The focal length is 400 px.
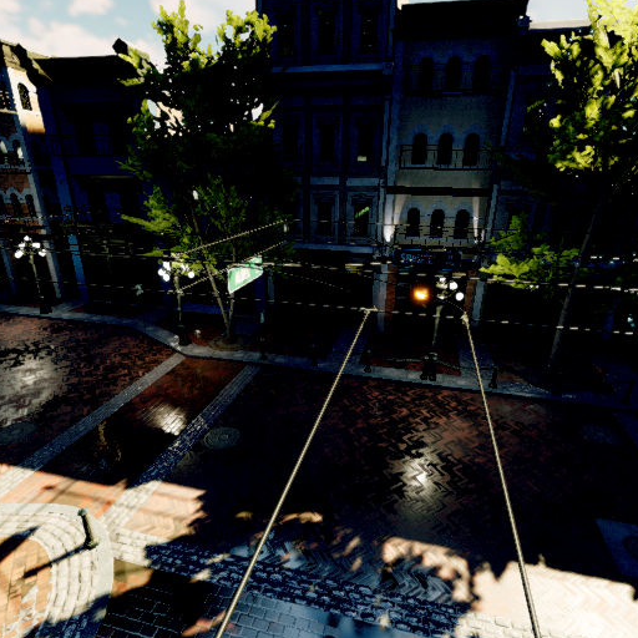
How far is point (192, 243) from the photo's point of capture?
15.8 m

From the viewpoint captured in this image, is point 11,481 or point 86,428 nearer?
point 11,481

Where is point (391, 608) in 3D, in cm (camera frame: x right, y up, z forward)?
(125, -491, 665)

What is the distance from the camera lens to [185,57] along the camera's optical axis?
12.7 metres

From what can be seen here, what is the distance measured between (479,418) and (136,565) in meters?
9.47

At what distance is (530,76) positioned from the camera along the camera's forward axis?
13613mm

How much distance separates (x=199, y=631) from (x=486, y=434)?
329 inches

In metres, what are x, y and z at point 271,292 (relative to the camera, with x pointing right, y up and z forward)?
(-2.24, 1.27, 19.19)

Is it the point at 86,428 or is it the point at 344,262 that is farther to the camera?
the point at 344,262

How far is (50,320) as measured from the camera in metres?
19.5

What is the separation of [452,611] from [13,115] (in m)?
25.6

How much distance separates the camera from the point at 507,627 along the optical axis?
6330mm

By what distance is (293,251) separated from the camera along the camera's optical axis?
51.6 feet

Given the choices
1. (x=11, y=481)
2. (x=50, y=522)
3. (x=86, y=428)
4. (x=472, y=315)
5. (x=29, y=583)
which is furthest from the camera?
(x=472, y=315)

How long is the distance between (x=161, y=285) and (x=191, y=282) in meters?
1.53

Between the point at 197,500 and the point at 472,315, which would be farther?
the point at 472,315

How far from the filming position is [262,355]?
1525 cm

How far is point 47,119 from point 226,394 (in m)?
16.0

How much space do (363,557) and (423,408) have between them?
568 centimetres

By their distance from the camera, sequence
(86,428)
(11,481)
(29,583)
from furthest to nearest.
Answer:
1. (86,428)
2. (11,481)
3. (29,583)

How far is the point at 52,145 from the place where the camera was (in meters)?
19.2

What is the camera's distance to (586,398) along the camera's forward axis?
12646 mm

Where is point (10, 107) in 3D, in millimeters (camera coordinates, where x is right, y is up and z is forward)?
(-14212, 9763, 19119)
